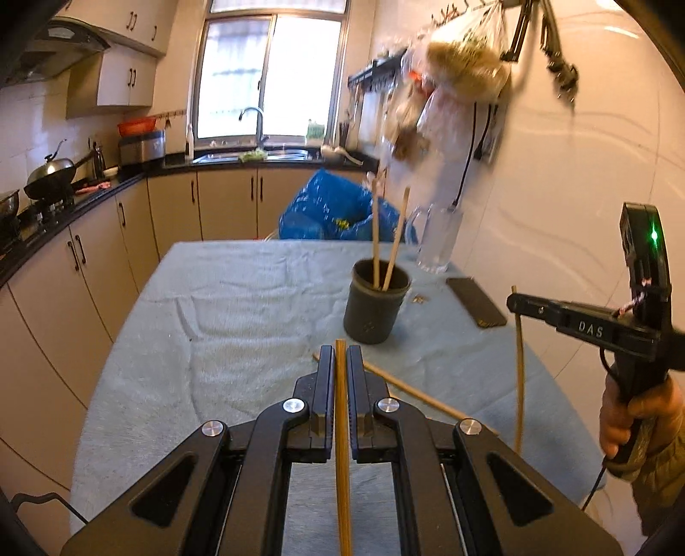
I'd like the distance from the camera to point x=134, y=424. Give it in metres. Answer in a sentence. The camera is separated from point x=134, y=424 by 0.197 m.
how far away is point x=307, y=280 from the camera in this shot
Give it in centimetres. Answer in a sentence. The camera is separated from point x=307, y=280 by 49.2 cm.
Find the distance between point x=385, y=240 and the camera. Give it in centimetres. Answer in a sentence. From the lens, point x=385, y=240 is about 76.4 cm away.
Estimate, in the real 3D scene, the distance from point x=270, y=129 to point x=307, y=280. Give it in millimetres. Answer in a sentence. A straight line from point x=270, y=129 to point x=307, y=280 would be 1790 mm long.
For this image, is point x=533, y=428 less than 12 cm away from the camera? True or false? False.
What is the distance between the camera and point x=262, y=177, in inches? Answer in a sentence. Point x=262, y=177 has a depth from the camera of 53.3 in.
